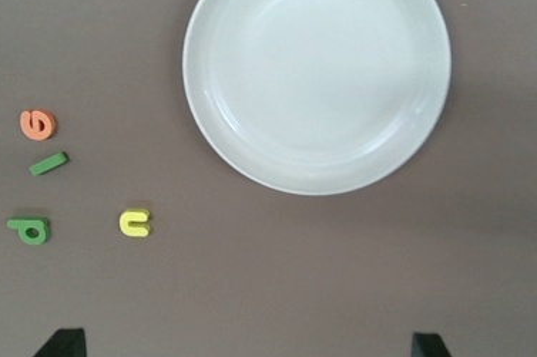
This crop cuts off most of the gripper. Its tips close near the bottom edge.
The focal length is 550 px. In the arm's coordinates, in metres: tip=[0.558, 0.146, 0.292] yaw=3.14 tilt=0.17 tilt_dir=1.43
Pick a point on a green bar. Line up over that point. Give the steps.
Green bar: at (56, 160)
Where the gripper would land: (280, 117)
Error right in the picture ≈ -0.187 m
Error up in the picture ≈ -0.035 m
Picture right, in the arm's axes = (cos(yaw), sin(yaw)) = (cos(3.14), sin(3.14)) = (-1.000, 0.002)
Picture up, in the arm's axes = (-sin(yaw), cos(yaw)) = (-0.002, -1.000)
Move = error right × picture right + error up × picture up = -0.187 × (-1.000, 0.002) + (-0.035) × (-0.002, -1.000) = (0.187, 0.035) m
New position = tip + move = (0.558, 0.146) + (0.187, 0.035) = (0.745, 0.181) m
Length of the move = √(0.187² + 0.035²) = 0.190 m
Lined up already (within 0.02 m)? 0.190 ≥ 0.02, so no
